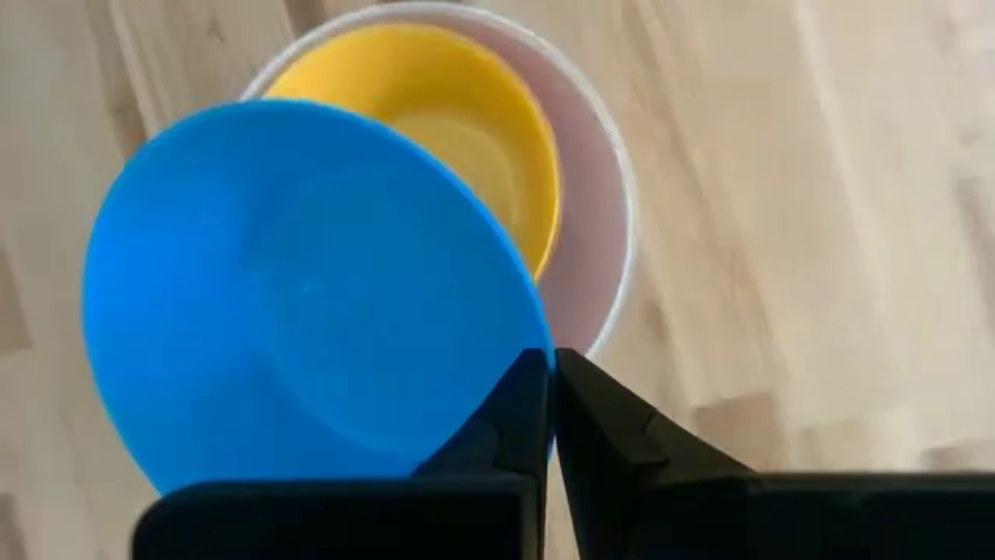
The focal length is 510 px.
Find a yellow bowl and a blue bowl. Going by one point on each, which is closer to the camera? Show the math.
Yellow bowl: pixel (401, 72), depth ≈ 18.9 cm
Blue bowl: pixel (313, 310), depth ≈ 15.3 cm
Comparison: 15.3 < 18.9
Closer to the camera: blue bowl
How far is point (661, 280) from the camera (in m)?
0.233
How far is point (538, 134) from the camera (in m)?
0.178
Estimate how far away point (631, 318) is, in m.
0.235
